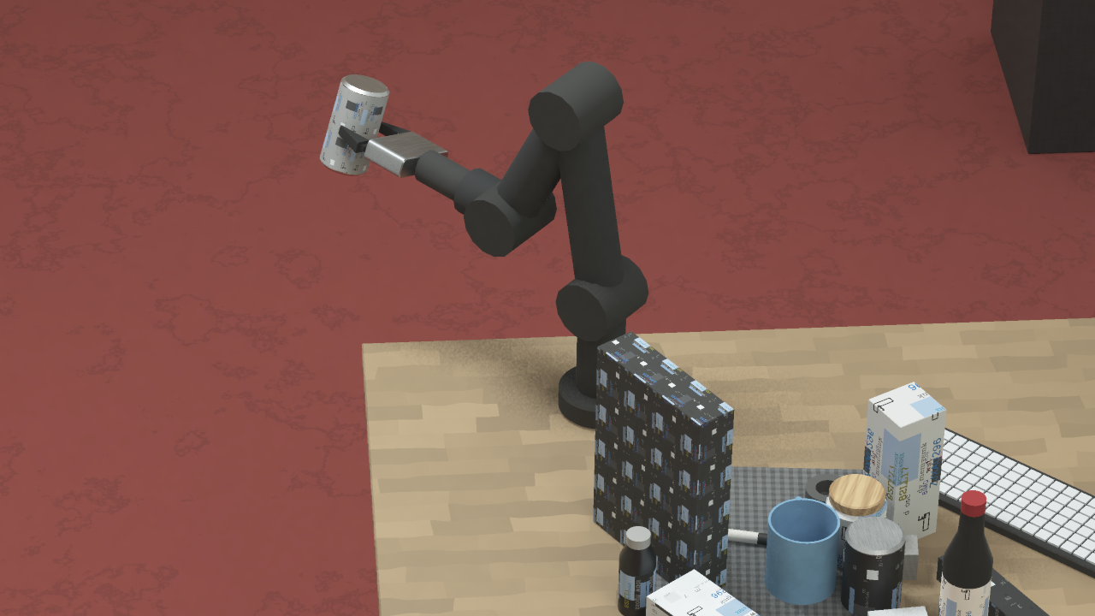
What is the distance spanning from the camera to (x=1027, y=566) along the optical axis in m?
5.164

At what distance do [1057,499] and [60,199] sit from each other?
2.279 m

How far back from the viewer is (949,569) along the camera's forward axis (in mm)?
4946

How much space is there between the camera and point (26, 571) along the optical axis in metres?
6.140

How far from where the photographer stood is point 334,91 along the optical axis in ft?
23.676

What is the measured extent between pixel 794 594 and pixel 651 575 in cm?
18.6

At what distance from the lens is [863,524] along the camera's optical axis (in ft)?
16.580

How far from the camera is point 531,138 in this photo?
521.5cm

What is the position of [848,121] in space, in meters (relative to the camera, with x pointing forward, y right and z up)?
(7.160, 0.523, 0.325)

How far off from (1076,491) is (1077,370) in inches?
11.23

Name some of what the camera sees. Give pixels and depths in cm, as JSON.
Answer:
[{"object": "box", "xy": [662, 459], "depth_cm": 503.4}]

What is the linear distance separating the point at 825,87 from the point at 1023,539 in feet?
7.110

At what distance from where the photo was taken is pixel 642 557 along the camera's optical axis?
16.477ft

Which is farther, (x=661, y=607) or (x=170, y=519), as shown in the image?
(x=170, y=519)

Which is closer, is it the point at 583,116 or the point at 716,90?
the point at 583,116

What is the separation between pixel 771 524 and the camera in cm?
506.9

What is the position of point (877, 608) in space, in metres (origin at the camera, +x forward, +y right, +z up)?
(5.062, 0.406, -0.370)

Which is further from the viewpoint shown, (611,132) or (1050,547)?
(611,132)
